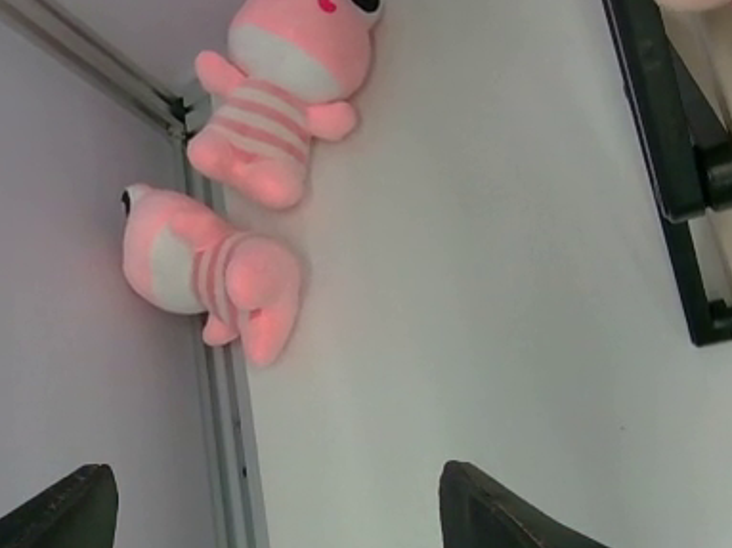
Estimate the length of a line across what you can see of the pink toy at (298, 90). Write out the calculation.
True span ≈ 13.1 cm
Opposite edges: (200, 56), (353, 110)
Span in the image = √((353 − 200)² + (110 − 56)²) = 162 px
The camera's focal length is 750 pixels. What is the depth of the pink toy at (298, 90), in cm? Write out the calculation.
Distance from the camera = focal length × true span / span in the image = 750 × 13.1 / 162 = 60.6 cm
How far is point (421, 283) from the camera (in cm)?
55.7
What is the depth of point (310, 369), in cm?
59.3
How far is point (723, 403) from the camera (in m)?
0.44
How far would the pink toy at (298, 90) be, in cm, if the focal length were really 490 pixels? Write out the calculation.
Distance from the camera = focal length × true span / span in the image = 490 × 13.1 / 162 = 39.6 cm
